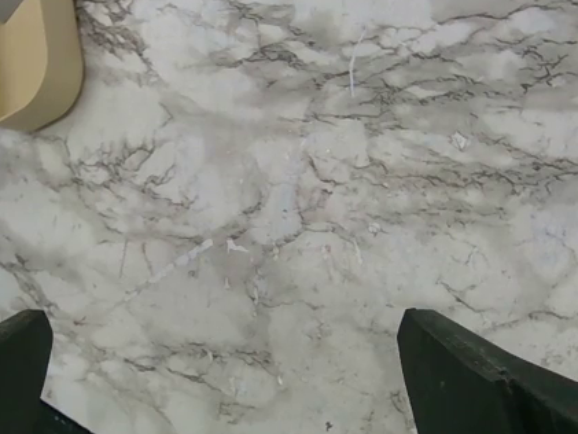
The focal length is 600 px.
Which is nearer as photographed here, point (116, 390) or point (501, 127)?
point (501, 127)

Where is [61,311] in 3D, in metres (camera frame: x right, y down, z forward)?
(-0.187, 0.077, 0.472)

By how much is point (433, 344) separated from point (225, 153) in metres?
0.30

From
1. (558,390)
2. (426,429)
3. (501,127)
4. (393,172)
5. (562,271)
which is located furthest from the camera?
(393,172)

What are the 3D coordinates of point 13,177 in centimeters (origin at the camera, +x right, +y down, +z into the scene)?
(-24.4, -3.5, 51.4)

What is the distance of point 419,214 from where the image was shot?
34.8 centimetres

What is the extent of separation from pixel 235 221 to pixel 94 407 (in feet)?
0.62

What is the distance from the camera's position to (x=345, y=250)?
0.37 metres

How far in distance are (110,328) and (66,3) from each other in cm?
26.5

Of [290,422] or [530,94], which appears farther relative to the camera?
[290,422]

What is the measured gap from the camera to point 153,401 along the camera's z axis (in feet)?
1.39

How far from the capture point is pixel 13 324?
0.12 meters

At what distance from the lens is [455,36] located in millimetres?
349

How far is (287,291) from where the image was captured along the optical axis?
38.1 centimetres

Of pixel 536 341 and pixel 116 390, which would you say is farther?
pixel 116 390

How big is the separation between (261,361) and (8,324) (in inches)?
10.79

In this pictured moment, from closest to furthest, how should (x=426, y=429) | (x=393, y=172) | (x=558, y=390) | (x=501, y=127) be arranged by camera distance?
1. (x=558, y=390)
2. (x=426, y=429)
3. (x=501, y=127)
4. (x=393, y=172)

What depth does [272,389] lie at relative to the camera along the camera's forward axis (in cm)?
37.9

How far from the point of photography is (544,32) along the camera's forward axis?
0.33m

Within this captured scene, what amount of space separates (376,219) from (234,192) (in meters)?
0.10

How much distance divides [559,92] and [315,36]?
5.94 inches

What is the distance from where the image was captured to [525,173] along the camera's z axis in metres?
0.32

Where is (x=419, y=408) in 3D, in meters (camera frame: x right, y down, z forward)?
(0.030, 0.044, 0.136)
